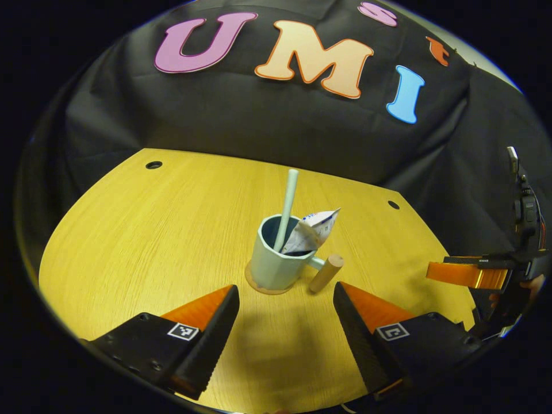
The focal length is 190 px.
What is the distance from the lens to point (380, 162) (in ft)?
2.06

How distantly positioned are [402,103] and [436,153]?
268mm

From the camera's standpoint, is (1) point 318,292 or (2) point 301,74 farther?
(2) point 301,74

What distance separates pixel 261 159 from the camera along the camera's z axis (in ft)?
2.06

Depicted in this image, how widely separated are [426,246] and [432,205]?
1.175 feet

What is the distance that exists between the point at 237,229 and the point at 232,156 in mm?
378

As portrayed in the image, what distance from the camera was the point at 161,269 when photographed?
0.23 meters

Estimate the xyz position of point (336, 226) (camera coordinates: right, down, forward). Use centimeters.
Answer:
(14.1, 5.3, 41.3)

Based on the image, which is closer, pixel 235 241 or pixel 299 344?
pixel 299 344

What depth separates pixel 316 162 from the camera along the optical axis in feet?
2.09

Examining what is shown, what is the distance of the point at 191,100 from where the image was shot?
0.44 meters

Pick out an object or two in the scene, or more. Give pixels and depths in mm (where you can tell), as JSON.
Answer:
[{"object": "black cloth wall", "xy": [265, 121], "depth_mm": 529}, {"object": "wooden desktop", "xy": [162, 229], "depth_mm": 288}, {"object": "pale green cup", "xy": [280, 261], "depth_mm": 185}, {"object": "round coaster", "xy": [256, 286], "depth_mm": 243}, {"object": "pale toothbrush", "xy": [286, 208]}, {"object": "wooden handle", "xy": [326, 273], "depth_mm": 197}]

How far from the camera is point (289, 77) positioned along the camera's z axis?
1.387ft

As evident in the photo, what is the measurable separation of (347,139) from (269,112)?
288 mm

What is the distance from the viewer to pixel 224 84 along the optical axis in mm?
423

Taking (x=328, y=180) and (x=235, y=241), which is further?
(x=328, y=180)

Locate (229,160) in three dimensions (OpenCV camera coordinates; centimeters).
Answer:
(-15.8, -17.8, 59.4)

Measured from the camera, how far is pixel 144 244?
250mm
